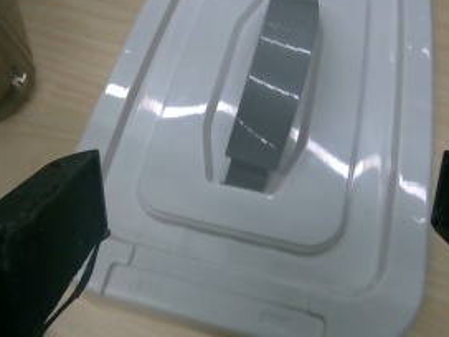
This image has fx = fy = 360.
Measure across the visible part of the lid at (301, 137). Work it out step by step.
Real size ≈ 17.9 cm
Opposite edges: (85, 134), (431, 140)
Apparent size = √((431 - 85)² + (140 - 134)²) = 346 px
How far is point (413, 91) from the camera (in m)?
0.196
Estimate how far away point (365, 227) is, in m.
0.167
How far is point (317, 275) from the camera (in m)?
0.156
